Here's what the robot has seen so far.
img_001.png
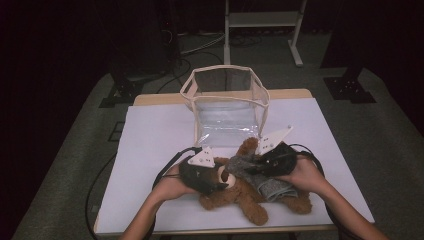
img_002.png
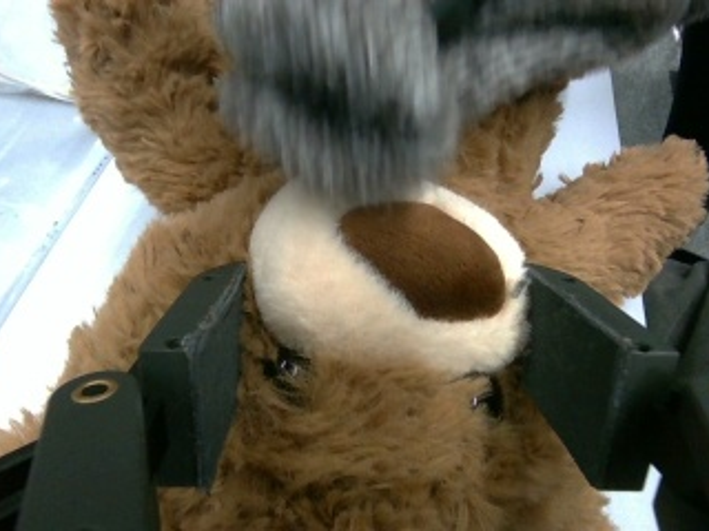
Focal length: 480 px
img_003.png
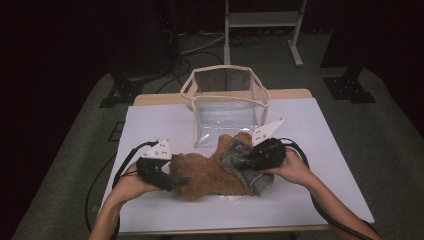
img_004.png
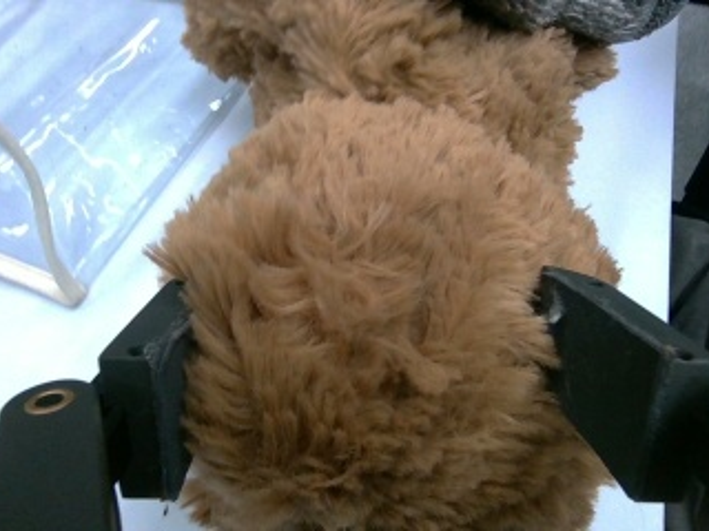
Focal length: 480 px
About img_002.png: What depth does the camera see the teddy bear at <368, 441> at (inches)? 3.4
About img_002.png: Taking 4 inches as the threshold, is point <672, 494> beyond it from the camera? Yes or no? no
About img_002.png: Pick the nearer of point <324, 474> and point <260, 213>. point <324, 474>
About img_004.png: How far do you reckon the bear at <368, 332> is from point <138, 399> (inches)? 1.4
